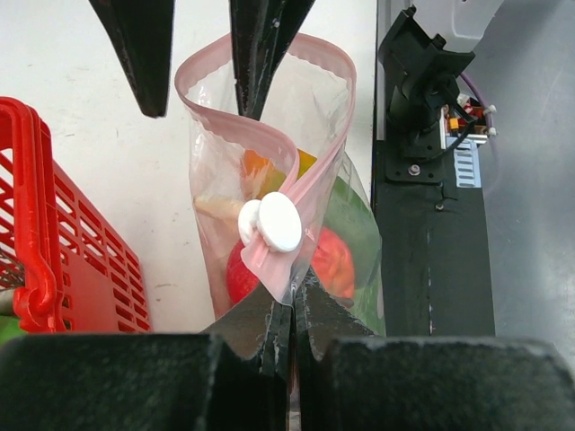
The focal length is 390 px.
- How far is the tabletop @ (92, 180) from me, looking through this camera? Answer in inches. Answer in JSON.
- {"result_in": 20.4}
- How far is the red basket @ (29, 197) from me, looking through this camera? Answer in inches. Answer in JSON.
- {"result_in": 9.0}
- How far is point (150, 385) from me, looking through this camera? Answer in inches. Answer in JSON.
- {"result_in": 1.2}
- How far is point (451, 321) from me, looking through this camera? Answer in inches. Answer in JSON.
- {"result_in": 16.2}
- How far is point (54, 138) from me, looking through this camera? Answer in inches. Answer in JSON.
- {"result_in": 21.6}
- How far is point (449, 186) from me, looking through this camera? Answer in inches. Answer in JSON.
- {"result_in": 18.6}
